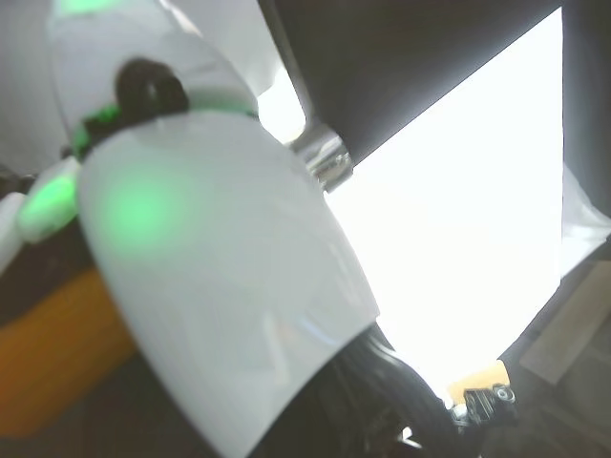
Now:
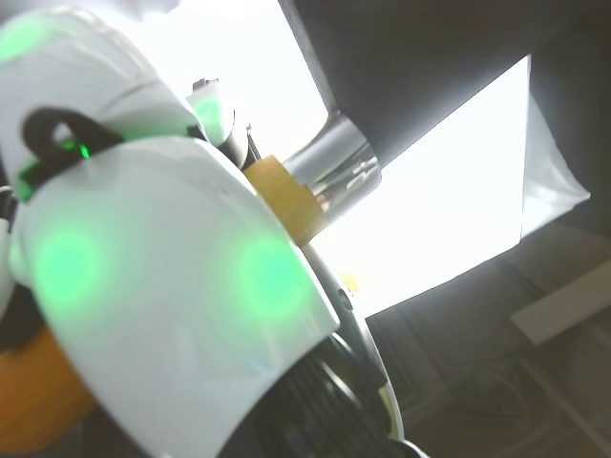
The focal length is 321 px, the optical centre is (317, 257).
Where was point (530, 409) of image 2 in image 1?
out of view
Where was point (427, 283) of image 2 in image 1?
[493, 351]
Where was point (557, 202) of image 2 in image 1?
[592, 238]
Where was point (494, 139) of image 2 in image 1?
[539, 189]
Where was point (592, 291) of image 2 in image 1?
[579, 316]
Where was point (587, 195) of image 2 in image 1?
out of view
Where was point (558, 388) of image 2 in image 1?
[595, 427]
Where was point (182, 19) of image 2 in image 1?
[278, 100]
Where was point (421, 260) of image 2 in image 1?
[488, 328]
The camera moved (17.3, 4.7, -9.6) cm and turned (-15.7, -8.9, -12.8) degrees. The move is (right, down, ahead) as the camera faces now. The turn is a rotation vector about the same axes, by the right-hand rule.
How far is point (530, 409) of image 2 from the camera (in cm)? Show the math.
In image 1: out of view, so can't triangulate
Estimated depth: about 169.3 cm
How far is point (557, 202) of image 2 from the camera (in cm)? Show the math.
In image 1: (592, 238)
Lens distortion: too large to triangulate
Estimated depth: about 59.5 cm
